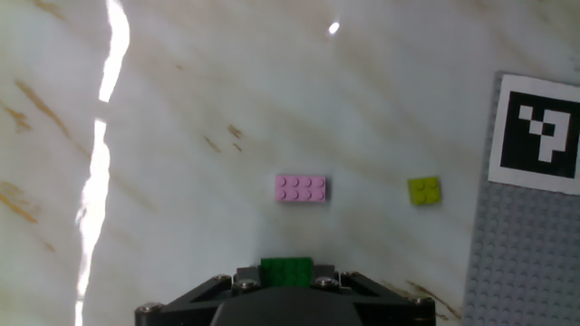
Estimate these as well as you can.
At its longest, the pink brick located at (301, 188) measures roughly 3 centimetres.
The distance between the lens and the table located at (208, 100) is 27 centimetres.
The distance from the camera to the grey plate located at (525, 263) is 27 centimetres.
